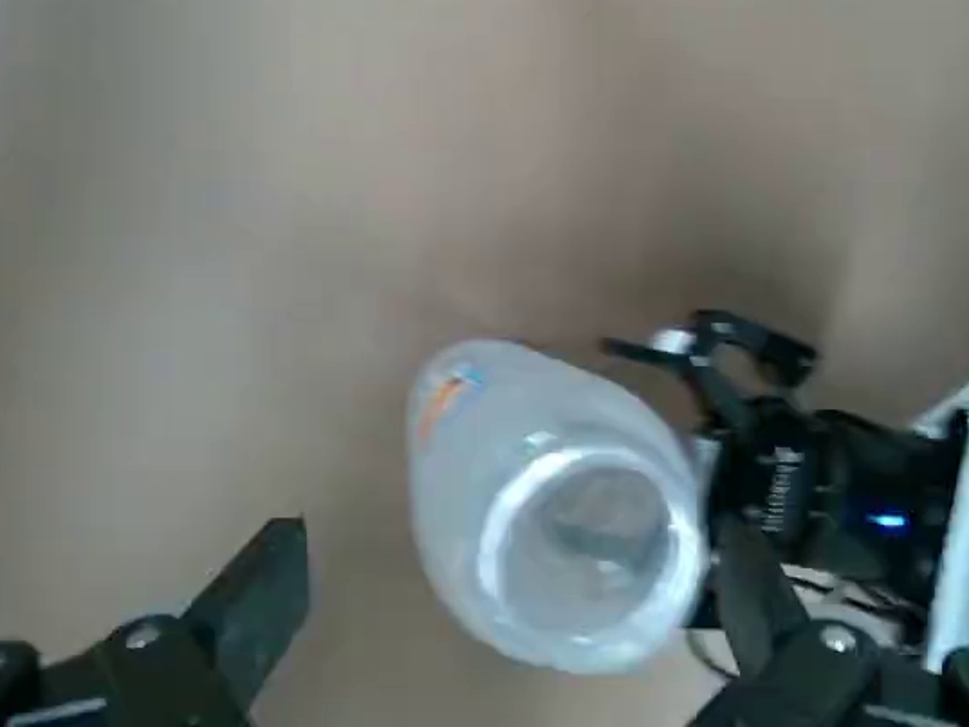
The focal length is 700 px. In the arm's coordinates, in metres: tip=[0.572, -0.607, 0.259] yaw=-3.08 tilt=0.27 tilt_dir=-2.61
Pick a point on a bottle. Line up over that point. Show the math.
Bottle: at (558, 493)
Spot straight below the gripper: (501, 501)
Error right in the image ≈ 0.016 m
Error up in the image ≈ 0.000 m
Image right, in the arm's axes = (cos(yaw), sin(yaw)) = (cos(-3.08), sin(-3.08)) = (-0.998, -0.062)
Image up, in the arm's axes = (-sin(yaw), cos(yaw)) = (0.062, -0.998)
Move = error right × image right + error up × image up = 0.016 × (-0.998, -0.062) + 0.000 × (0.062, -0.998) = (-0.016, -0.001) m
Target = tip + move = (0.572, -0.607) + (-0.016, -0.001) = (0.556, -0.608) m
Length of the move = √((-0.016)² + (-0.001)²) = 0.016 m
Lined up before moving (within 0.02 m)? 0.016 < 0.02, so yes
